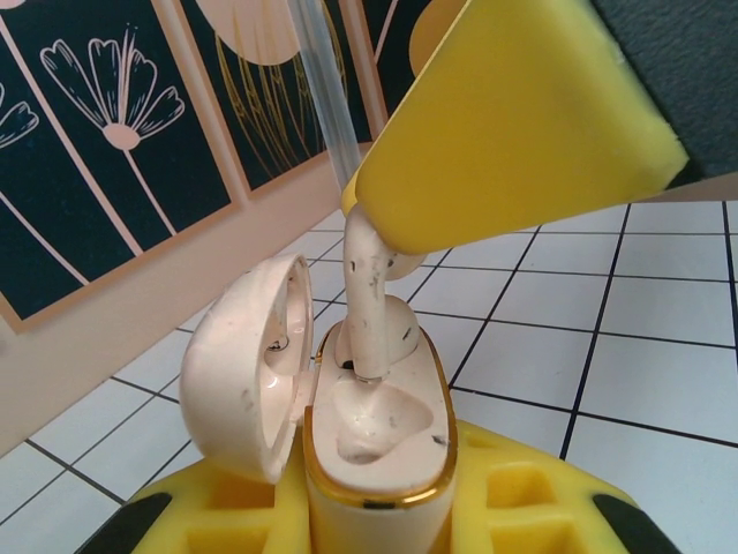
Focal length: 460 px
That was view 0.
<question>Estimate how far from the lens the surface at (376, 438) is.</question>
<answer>6.6 cm</answer>
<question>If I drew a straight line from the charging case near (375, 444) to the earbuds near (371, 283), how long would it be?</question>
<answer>2.4 cm</answer>
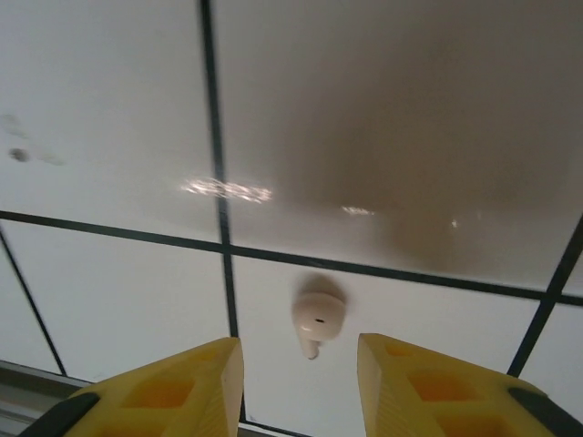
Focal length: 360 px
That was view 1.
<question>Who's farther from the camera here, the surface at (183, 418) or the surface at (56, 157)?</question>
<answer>the surface at (56, 157)</answer>
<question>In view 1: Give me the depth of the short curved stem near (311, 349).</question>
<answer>13.0 cm</answer>
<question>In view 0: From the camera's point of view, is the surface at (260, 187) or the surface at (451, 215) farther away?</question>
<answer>the surface at (260, 187)</answer>
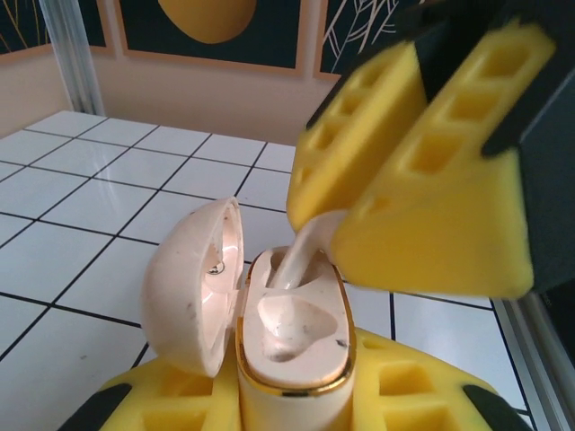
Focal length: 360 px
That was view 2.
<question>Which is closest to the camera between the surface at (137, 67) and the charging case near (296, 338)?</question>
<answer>the charging case near (296, 338)</answer>
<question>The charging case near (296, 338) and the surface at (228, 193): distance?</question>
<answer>41.5 cm</answer>
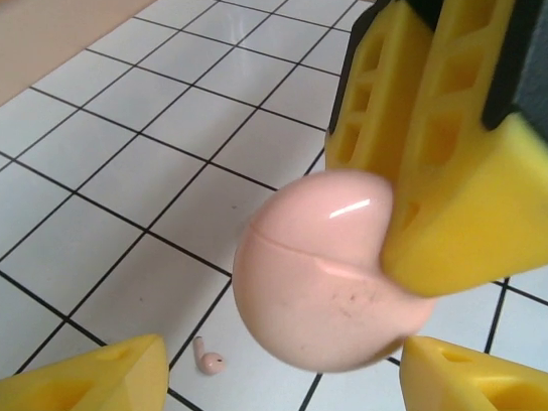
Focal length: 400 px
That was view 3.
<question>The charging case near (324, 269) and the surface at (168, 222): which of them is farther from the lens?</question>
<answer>the surface at (168, 222)</answer>
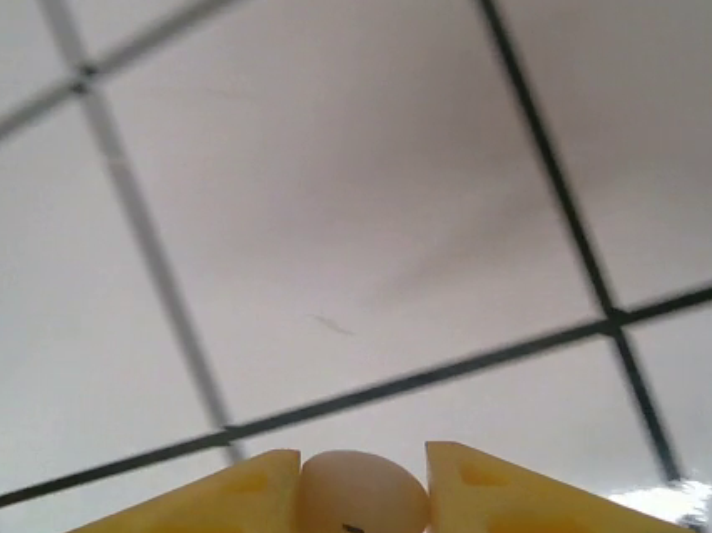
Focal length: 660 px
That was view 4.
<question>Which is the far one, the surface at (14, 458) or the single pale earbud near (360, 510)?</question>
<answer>the surface at (14, 458)</answer>
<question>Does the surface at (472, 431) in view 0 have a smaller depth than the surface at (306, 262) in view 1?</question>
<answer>yes</answer>
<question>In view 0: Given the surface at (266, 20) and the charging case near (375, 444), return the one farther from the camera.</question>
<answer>the surface at (266, 20)</answer>
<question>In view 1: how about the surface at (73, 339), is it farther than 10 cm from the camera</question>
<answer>yes</answer>
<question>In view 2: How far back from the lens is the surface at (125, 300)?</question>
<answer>32.2 cm</answer>
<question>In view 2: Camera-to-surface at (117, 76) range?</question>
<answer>66.9 cm</answer>
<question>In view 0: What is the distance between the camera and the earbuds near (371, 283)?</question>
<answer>7.1 cm</answer>
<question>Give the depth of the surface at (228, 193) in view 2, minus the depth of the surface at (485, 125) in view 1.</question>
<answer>38.9 cm</answer>
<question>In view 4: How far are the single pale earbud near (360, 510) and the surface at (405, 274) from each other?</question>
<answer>6.9 cm</answer>
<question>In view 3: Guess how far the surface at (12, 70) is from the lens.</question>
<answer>50.6 cm</answer>
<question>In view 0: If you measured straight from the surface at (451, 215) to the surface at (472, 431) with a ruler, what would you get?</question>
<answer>3.9 cm</answer>
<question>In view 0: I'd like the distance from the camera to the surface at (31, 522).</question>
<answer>37.4 cm</answer>
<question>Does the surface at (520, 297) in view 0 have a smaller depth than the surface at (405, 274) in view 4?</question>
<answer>no</answer>
